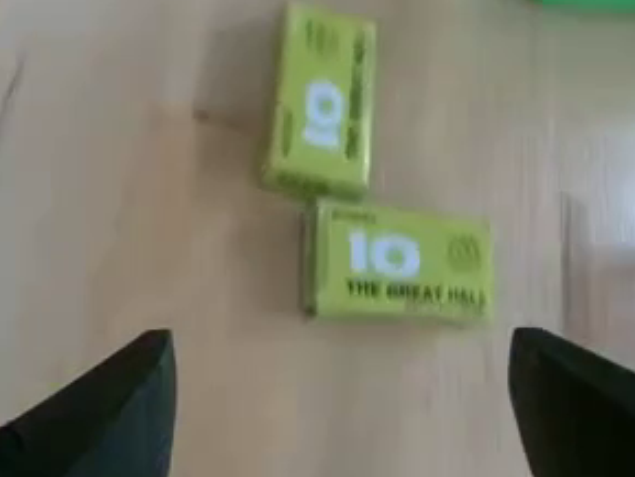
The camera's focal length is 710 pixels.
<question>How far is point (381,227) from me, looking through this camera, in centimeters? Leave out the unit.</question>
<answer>19.1</answer>
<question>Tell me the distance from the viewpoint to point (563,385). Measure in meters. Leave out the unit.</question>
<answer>0.092</answer>
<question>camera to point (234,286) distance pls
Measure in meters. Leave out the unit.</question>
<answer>0.184</answer>
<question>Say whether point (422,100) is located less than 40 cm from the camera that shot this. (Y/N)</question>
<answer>Y.</answer>
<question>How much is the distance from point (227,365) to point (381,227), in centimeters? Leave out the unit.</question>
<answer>5.4</answer>
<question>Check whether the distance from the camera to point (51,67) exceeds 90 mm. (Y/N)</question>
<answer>Y.</answer>
